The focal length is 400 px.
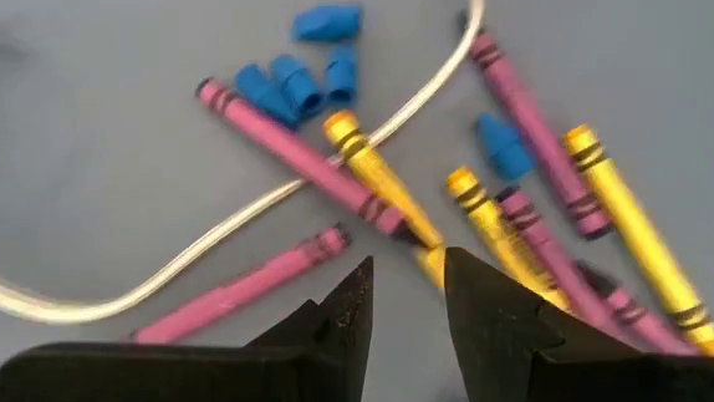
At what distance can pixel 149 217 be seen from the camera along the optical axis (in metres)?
0.128

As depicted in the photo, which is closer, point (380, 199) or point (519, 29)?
point (380, 199)

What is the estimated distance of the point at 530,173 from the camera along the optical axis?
0.451 feet

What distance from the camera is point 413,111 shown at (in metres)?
0.135

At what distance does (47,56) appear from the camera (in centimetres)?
13.5

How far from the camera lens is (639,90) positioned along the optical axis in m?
0.147

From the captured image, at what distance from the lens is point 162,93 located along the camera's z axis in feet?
0.443

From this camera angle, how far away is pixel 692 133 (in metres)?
0.145

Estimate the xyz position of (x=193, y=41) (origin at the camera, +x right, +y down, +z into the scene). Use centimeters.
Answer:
(-5.7, -5.5, 13.9)

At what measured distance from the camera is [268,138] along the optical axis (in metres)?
0.124

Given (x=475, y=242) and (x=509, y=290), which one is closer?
(x=509, y=290)

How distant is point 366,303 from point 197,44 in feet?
0.363

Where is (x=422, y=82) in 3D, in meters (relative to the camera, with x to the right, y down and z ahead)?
(0.023, -0.042, 0.141)

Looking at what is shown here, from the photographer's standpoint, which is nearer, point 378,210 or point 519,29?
point 378,210

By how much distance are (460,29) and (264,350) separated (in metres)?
0.141

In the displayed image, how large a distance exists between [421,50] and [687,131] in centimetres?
10.3

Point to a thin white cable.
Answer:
(209,238)

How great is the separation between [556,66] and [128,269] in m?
0.162
